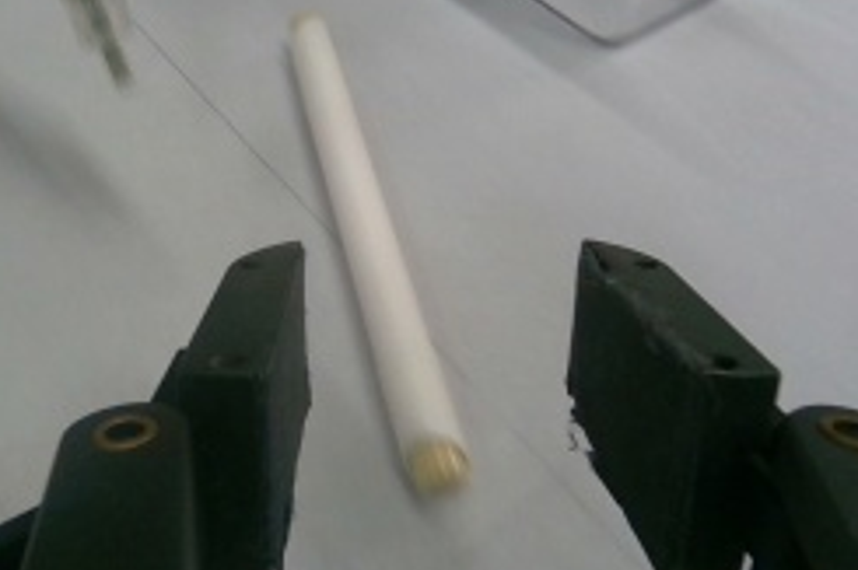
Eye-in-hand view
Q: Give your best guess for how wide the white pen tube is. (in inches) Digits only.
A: 0.5
